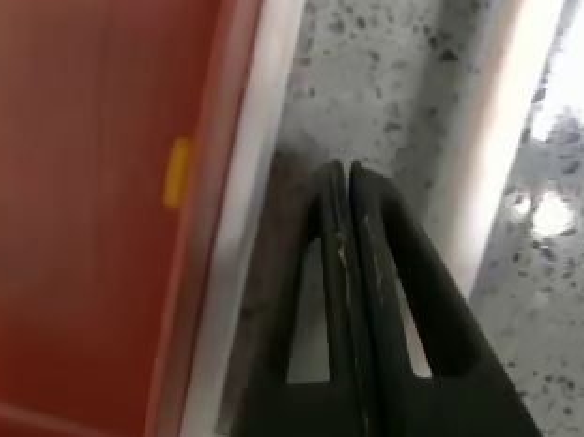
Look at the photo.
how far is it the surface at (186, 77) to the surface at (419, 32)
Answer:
approximately 57 millimeters
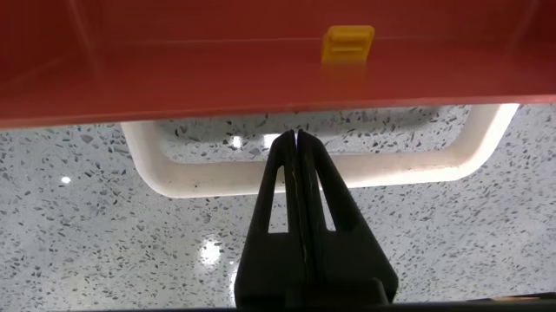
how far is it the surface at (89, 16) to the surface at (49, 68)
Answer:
approximately 26 millimeters
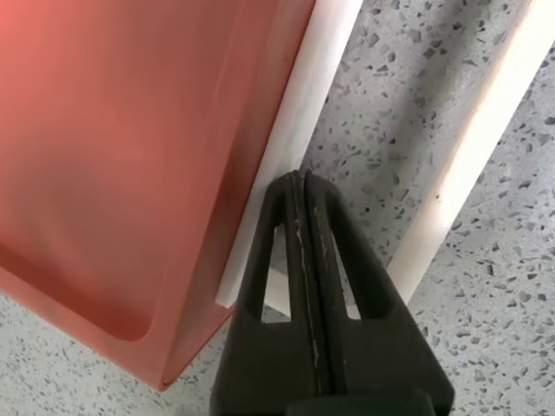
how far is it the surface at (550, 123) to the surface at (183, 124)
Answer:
approximately 119 millimeters
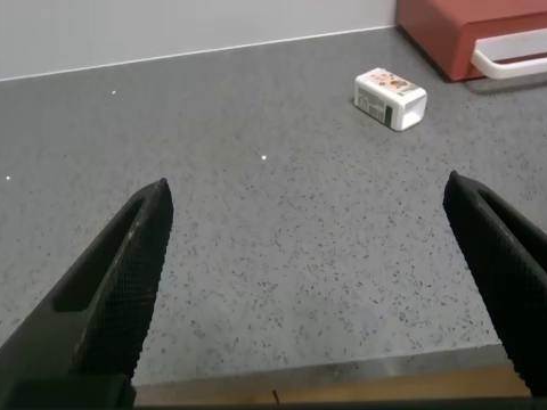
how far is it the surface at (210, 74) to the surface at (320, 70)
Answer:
approximately 174 millimeters
